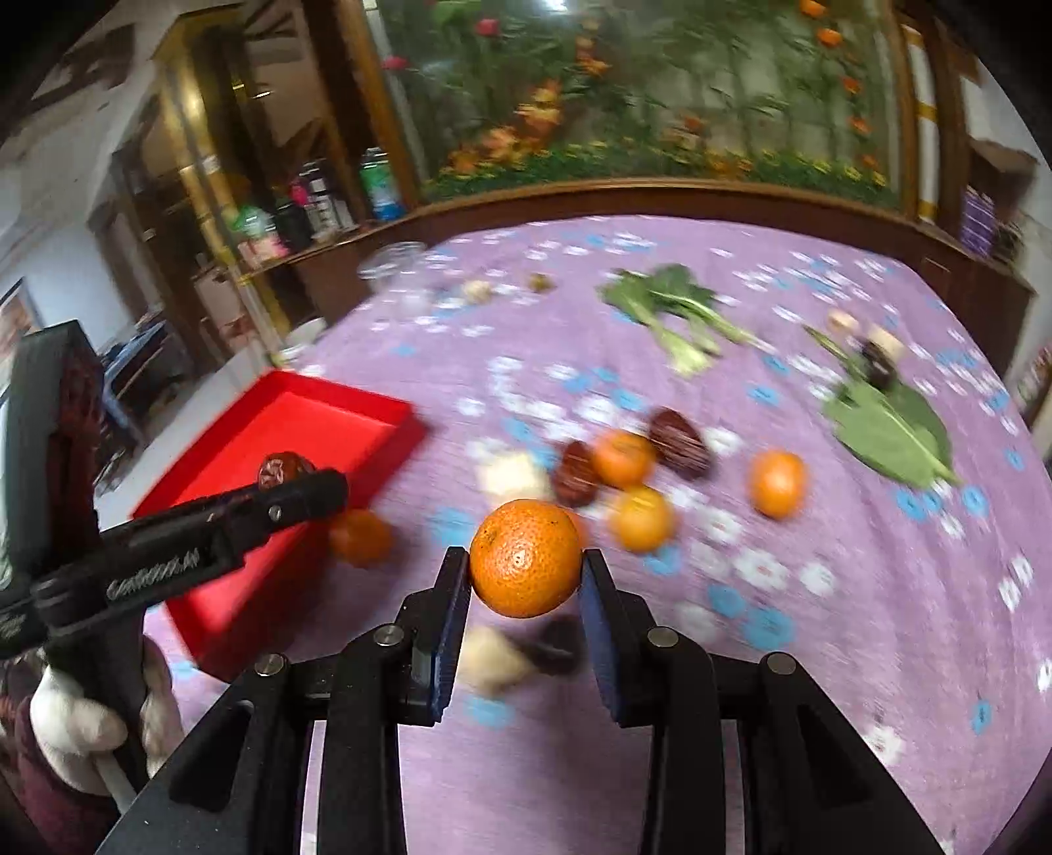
Can you work out the 3D position of the tangerine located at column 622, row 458 relative to the camera? Please use x right, y down, z forward and give the numbers in centimetres.
[5.6, 0.3, 21.7]
